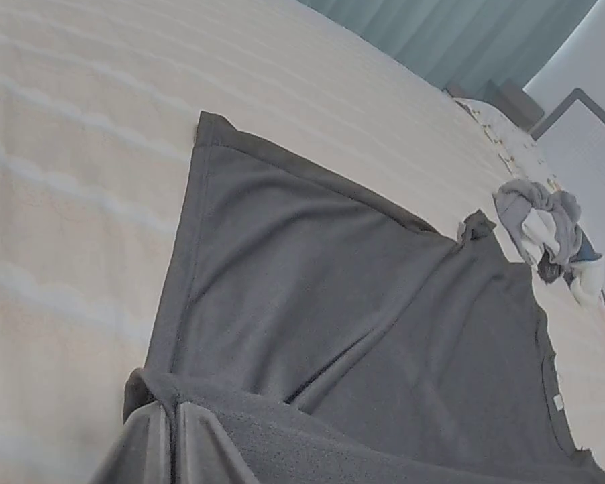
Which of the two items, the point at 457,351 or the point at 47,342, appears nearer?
the point at 47,342

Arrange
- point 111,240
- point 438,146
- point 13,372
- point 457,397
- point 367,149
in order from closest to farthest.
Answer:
point 13,372
point 111,240
point 457,397
point 367,149
point 438,146

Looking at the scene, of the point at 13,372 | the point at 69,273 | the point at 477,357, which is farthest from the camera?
the point at 477,357

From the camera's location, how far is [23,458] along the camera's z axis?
4.06 inches

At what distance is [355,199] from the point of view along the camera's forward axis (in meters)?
0.379

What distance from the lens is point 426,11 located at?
5.008ft

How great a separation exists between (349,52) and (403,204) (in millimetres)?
687

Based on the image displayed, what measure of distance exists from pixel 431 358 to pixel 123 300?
0.863 ft

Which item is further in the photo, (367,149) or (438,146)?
(438,146)

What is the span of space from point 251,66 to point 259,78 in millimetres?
32

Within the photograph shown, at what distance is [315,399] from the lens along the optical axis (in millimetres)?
211

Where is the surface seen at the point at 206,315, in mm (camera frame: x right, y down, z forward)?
(-55, 44, 198)

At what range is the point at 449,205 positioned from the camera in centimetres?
58.4

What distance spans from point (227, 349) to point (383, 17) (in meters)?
1.794

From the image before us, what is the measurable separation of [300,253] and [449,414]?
0.611 ft

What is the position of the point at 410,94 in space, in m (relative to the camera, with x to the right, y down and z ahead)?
(0.342, -0.428, 1.037)

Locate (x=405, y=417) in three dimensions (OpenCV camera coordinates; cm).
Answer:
(8.3, 12.7, 25.5)

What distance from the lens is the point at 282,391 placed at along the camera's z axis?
200mm

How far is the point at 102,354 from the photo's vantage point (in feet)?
0.496

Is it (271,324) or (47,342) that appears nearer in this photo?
(47,342)

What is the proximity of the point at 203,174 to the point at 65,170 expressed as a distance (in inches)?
4.26

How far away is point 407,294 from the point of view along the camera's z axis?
13.16 inches

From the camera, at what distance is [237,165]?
0.294 m
